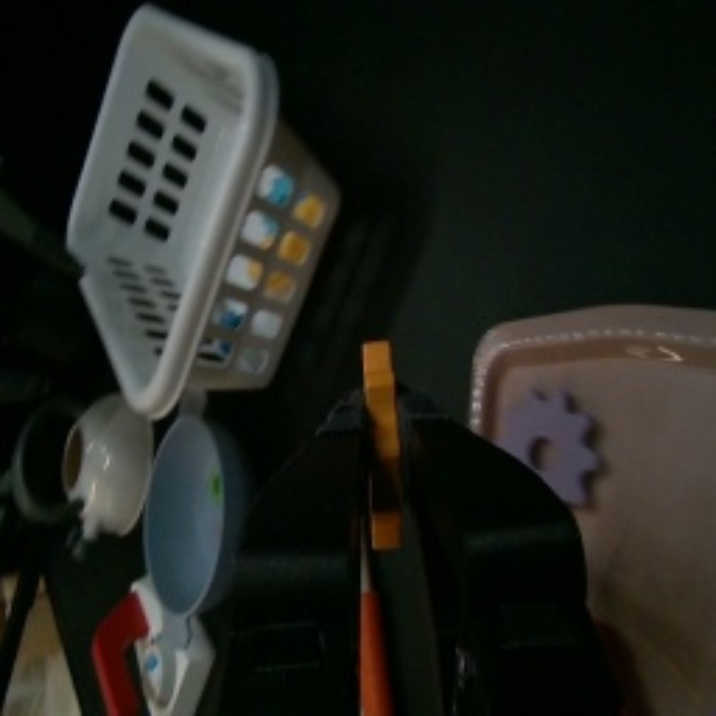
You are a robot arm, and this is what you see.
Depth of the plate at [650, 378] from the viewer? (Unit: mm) I'd estimate 209 millimetres.
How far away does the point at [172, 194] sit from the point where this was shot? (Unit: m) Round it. Its depth is about 0.54 metres.
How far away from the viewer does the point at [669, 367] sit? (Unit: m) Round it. Depth: 0.20 metres.
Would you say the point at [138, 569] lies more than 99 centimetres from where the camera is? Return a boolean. False
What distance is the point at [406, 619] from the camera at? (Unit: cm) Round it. It's about 28 centimetres away.
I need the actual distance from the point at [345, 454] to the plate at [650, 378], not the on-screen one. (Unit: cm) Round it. approx 18 centimetres
